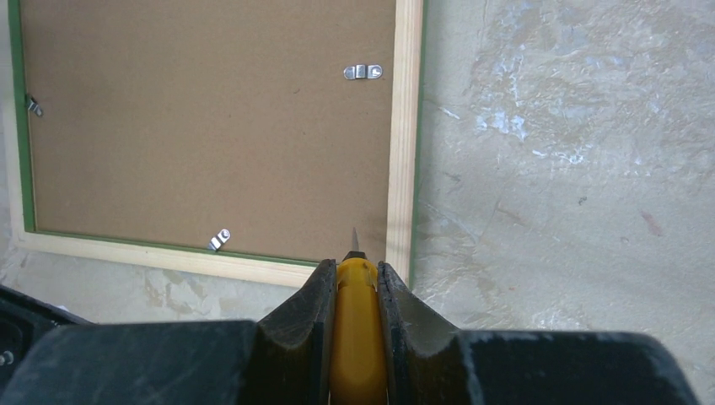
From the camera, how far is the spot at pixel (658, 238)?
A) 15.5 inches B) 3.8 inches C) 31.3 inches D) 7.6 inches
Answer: D
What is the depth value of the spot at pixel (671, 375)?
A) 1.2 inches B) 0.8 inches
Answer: A
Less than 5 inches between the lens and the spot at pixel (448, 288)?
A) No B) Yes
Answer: A
